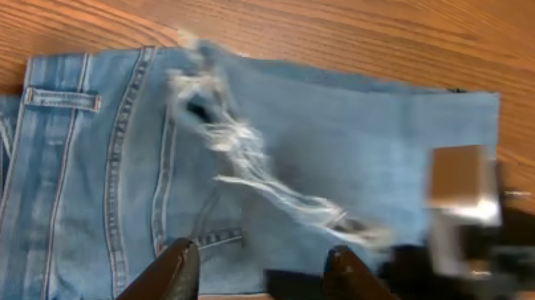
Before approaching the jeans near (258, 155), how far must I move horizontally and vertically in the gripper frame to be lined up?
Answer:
left 0.2 in / down 5.4 in
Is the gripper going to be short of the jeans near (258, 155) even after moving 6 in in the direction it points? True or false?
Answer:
true
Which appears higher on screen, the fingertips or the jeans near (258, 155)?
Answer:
the jeans near (258, 155)
